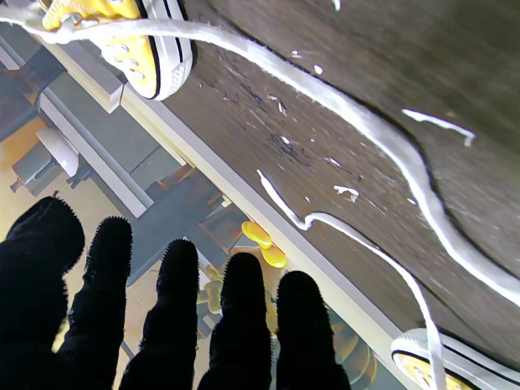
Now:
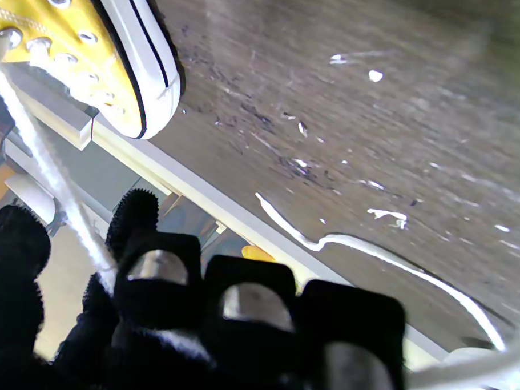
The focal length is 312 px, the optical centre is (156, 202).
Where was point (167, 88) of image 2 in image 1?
[181, 63]
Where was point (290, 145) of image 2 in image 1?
[276, 123]
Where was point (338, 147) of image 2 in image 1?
[307, 126]
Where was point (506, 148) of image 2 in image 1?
[399, 133]
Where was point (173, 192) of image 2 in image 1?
[188, 163]
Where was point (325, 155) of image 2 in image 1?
[299, 133]
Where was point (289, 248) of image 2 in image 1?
[283, 227]
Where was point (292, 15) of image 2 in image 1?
[267, 16]
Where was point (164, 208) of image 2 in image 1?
[176, 177]
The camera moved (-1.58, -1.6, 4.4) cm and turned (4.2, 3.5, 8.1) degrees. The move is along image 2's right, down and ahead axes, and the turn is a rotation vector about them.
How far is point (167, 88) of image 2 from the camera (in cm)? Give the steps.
Match in image 1: (181, 63)
Lens distortion: small
Without the rotation = (181, 63) rotated by (-4.2, -3.5, -8.1) degrees = (144, 89)
Disparity in x = 144 - 167 = -23 px
Pixels from centre = 144 - 156 = -12 px
Depth = (focal length × move right - pixels from centre × move ahead) / disparity = (312 × (-1.58) - (-12) × 4.4) / (-23) = (-492.96 - (-52.8)) / (-23) = -440.16 / (-23) = 19.1 cm
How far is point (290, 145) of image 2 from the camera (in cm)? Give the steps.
Match in image 1: (276, 123)
Lens distortion: small
Without the rotation = (276, 123) rotated by (-4.2, -3.5, -8.1) degrees = (243, 134)
Disparity in x = 243 - 290 = -47 px
Pixels from centre = 243 - 156 = 87 px
Depth = (focal length × move right - pixels from centre × move ahead) / disparity = (312 × (-1.58) - 87 × 4.4) / (-47) = (-492.96 - 382.8) / (-47) = -875.76 / (-47) = 18.6 cm
